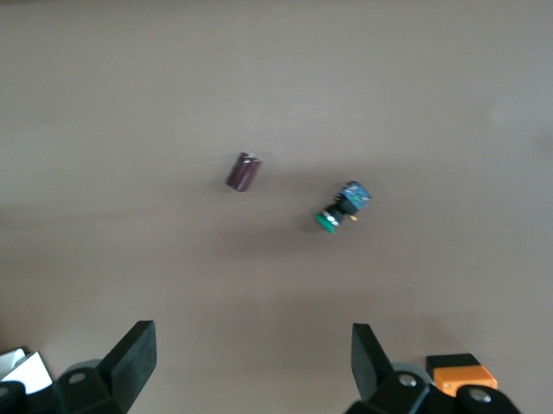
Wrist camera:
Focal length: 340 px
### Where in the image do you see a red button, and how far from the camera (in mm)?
Not visible

